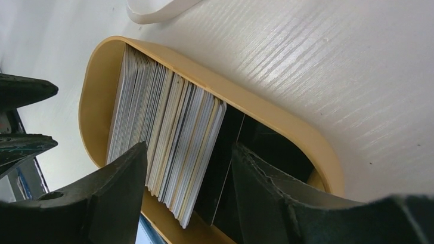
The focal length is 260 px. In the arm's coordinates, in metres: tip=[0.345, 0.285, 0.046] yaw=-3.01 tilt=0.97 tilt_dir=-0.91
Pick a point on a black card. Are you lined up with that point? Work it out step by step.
Black card: at (226, 171)
Going straight down, the gripper lands at: (195, 144)
Gap right in the picture ≈ 0.006 m
Gap up in the picture ≈ -0.022 m
Picture right, in the arm's axes = (cos(yaw), sin(yaw)) = (cos(-3.01), sin(-3.01)) = (-0.991, -0.131)
Picture up, in the arm's axes = (-sin(yaw), cos(yaw)) = (0.131, -0.991)
Move = gap right * picture right + gap up * picture up = 0.006 * (-0.991, -0.131) + (-0.022) * (0.131, -0.991) = (-0.009, 0.021) m
New position = tip + move = (0.345, 0.285) + (-0.009, 0.021) = (0.336, 0.306) m
Length of the move = sqrt((-0.009)^2 + 0.021^2) = 0.023 m
Lined up (within 0.02 m)? 0.023 >= 0.02, so no
